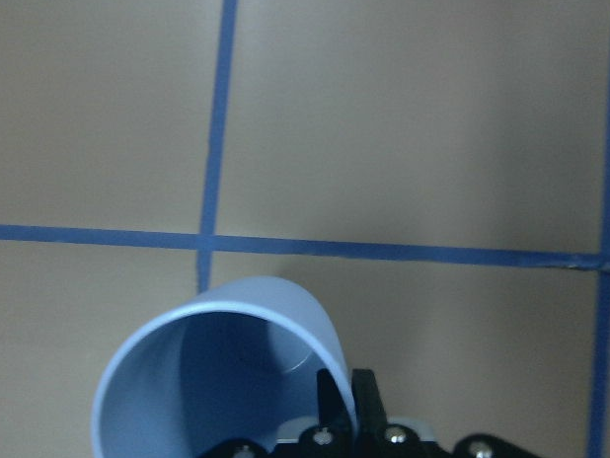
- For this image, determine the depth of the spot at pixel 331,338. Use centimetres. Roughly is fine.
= 18
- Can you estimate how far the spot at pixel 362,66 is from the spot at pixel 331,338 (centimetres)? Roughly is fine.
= 19
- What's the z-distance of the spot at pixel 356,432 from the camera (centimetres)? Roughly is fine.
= 13
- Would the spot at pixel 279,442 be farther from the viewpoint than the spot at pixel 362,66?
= no
